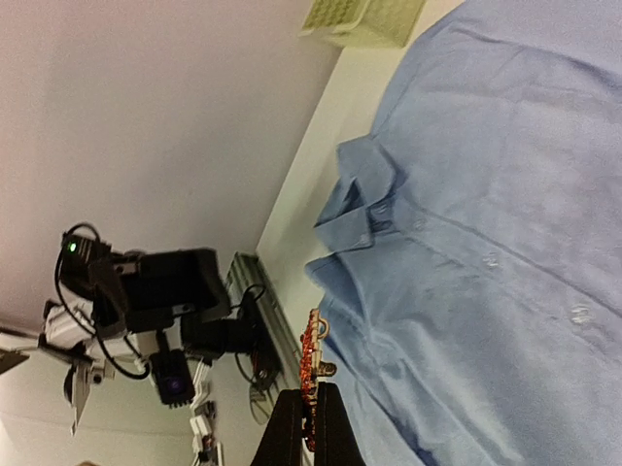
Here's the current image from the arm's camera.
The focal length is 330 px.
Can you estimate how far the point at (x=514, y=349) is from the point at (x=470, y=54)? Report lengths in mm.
285 mm
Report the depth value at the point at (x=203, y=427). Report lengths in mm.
716 mm
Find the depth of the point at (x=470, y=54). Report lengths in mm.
284 mm
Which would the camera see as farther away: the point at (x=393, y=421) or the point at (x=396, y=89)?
the point at (x=396, y=89)
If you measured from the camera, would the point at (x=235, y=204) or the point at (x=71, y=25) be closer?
the point at (x=71, y=25)
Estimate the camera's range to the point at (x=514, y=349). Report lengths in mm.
208 mm
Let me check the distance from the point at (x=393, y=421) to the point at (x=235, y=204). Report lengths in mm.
479 mm
